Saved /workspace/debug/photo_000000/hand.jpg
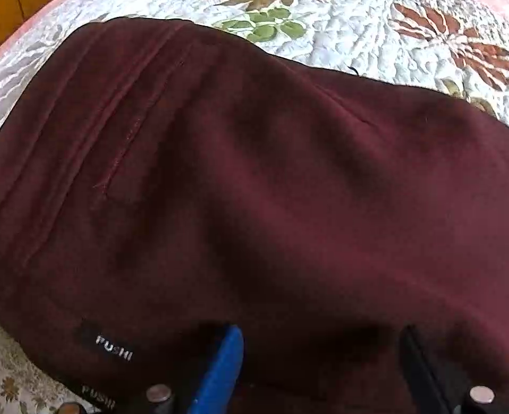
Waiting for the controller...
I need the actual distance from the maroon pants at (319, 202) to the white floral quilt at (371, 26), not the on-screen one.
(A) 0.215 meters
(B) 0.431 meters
A
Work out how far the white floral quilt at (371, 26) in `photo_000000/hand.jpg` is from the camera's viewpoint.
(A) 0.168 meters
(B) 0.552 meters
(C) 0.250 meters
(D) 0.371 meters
C
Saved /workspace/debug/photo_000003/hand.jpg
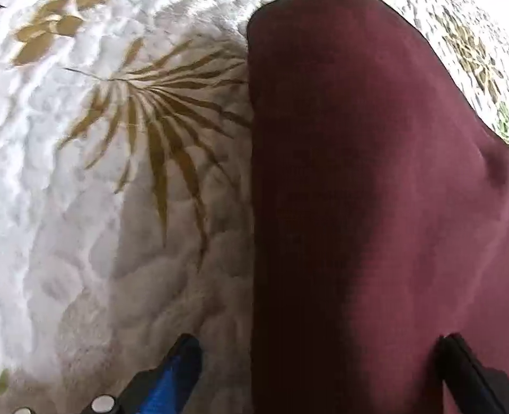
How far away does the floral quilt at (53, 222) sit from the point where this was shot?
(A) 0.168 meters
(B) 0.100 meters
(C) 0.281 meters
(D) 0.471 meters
B
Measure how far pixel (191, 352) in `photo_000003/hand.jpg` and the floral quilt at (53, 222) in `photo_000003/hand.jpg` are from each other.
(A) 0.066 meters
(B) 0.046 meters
A
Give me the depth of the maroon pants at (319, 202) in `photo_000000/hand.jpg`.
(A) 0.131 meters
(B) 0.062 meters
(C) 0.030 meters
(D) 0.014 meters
A
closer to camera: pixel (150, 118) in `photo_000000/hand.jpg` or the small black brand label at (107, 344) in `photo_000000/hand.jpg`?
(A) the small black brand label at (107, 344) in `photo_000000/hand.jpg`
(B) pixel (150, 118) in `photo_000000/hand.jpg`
A
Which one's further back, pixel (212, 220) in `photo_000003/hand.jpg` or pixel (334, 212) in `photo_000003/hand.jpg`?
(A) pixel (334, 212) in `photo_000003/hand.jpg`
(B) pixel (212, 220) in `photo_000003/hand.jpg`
B
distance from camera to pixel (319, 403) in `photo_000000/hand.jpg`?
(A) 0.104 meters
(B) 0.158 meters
A
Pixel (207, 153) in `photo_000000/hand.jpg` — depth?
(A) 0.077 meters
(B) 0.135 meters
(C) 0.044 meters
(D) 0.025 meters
B
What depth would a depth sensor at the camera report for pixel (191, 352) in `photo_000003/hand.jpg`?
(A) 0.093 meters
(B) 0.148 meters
A
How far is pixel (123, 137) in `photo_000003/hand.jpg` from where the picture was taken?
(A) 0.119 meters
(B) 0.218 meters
A
